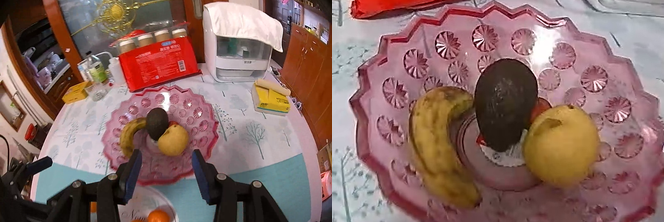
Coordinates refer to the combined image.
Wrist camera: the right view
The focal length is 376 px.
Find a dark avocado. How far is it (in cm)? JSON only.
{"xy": [505, 101], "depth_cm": 31.8}
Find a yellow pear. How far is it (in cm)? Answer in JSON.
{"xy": [562, 144], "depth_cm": 29.3}
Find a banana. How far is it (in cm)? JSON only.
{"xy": [436, 134], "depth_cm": 29.3}
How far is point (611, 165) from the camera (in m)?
0.32
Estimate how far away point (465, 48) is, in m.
0.38
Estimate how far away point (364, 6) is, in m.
0.43
